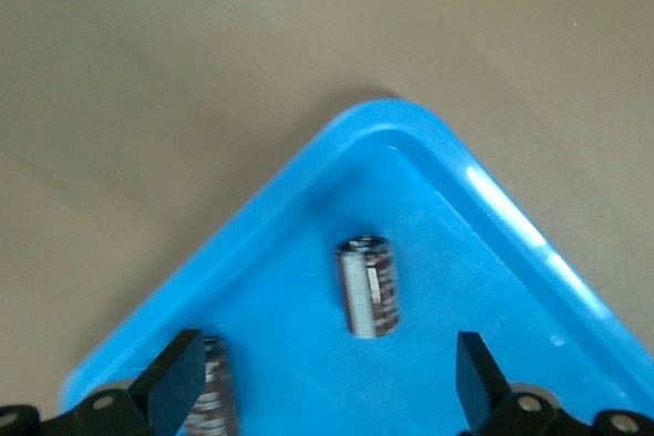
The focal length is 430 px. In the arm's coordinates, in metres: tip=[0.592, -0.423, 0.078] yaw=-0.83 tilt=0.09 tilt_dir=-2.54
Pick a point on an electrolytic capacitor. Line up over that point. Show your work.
Electrolytic capacitor: at (367, 286)
Spot straight below the gripper: (339, 293)
Error right in the image ≈ 0.015 m
Error up in the image ≈ 0.006 m
Image right, in the arm's axes = (cos(yaw), sin(yaw)) = (cos(-0.83), sin(-0.83)) = (0.675, -0.738)
Image up, in the arm's axes = (-sin(yaw), cos(yaw)) = (0.738, 0.675)
Move = error right × image right + error up × image up = 0.015 × (0.675, -0.738) + 0.006 × (0.738, 0.675) = (0.015, -0.007) m
Goal = tip + move = (0.592, -0.423) + (0.015, -0.007) = (0.607, -0.430) m
Length of the move = √(0.015² + (-0.007)²) = 0.017 m
Lined up before moving (within 0.02 m)? 0.017 < 0.02, so yes
